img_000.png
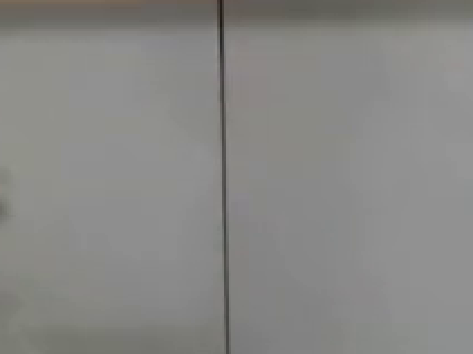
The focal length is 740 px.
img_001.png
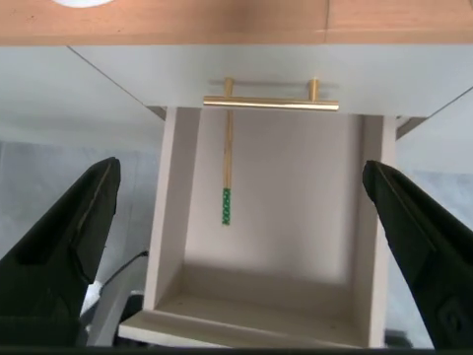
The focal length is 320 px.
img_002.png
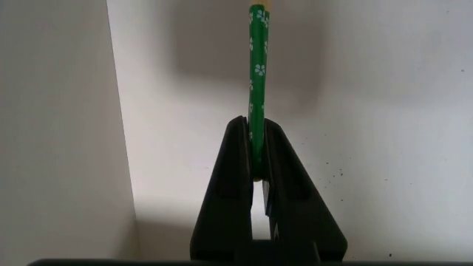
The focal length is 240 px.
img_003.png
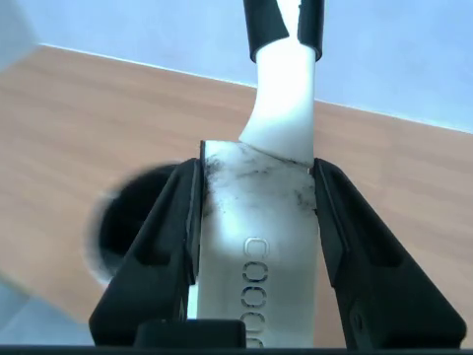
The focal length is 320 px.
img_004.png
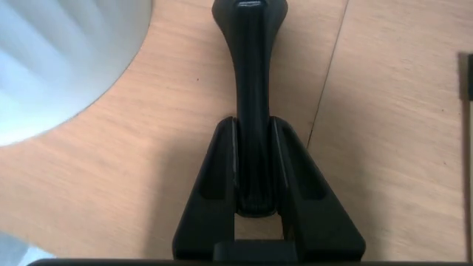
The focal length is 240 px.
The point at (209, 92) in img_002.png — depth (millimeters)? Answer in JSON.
{"result_mm": 165}
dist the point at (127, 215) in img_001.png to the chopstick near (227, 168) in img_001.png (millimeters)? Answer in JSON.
{"result_mm": 620}
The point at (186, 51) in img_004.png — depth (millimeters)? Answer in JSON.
{"result_mm": 171}
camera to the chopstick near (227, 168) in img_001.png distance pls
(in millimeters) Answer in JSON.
{"result_mm": 646}
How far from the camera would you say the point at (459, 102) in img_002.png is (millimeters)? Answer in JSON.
{"result_mm": 150}
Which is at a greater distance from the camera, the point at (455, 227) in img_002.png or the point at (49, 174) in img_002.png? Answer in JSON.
{"result": "point at (455, 227) in img_002.png"}
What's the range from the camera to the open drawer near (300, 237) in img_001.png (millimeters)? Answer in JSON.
{"result_mm": 620}
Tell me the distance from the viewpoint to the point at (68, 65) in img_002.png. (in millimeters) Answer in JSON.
{"result_mm": 128}
